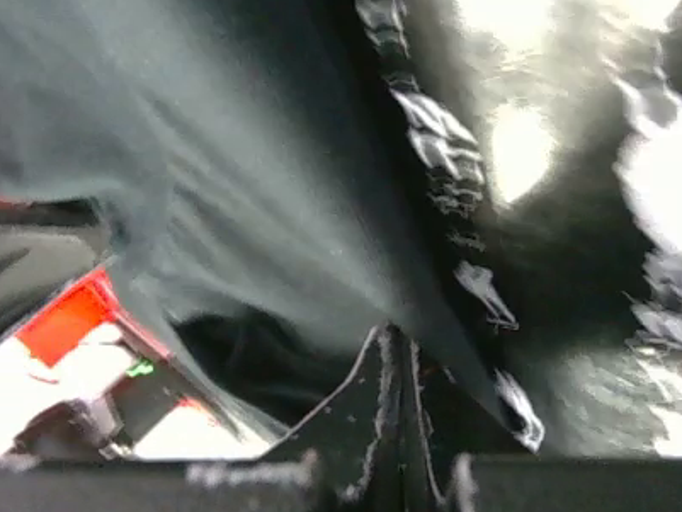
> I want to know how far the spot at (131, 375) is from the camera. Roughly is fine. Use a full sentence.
The distance between the lens and the spot at (131, 375) is 63 cm.
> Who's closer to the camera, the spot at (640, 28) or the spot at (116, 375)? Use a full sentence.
Of the spot at (640, 28) and the spot at (116, 375), the one in front from the camera's view is the spot at (640, 28).
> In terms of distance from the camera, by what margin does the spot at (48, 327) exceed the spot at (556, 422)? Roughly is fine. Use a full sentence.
The depth offset of the spot at (48, 327) relative to the spot at (556, 422) is 47 cm.
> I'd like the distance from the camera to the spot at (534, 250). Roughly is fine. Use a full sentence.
The distance from the camera to the spot at (534, 250) is 9 cm.
